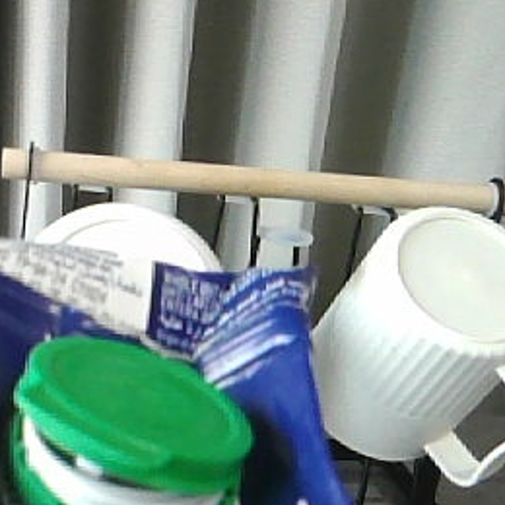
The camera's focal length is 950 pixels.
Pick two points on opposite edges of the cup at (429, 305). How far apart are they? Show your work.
Real span ≈ 12.2 cm
Opposite edges: (419, 211), (449, 477)
Span in the image = √((449 − 419)² + (477 − 211)²) = 268 px
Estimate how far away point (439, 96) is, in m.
0.57
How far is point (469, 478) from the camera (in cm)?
42.1
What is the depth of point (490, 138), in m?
0.57
